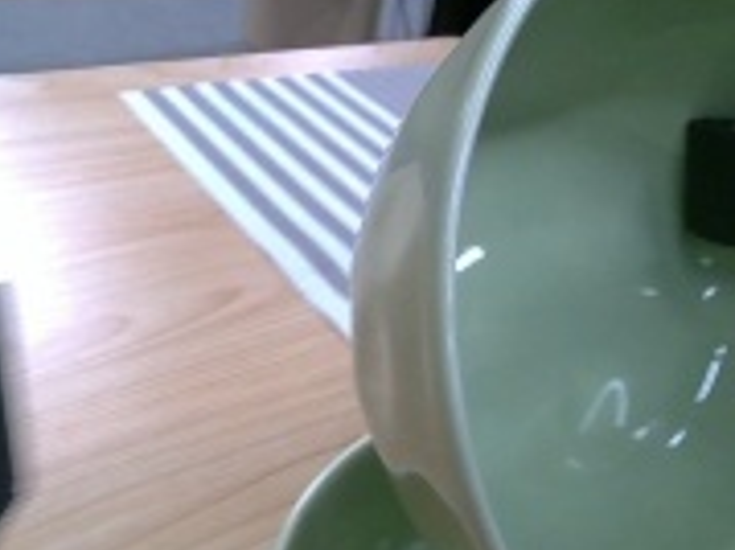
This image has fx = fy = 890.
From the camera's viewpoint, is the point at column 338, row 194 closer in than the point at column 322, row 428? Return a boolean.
false
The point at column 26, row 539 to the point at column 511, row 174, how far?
around 18.1 cm
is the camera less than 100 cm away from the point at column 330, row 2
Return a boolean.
false
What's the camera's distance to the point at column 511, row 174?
around 16.8 cm
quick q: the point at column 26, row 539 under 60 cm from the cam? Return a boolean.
true
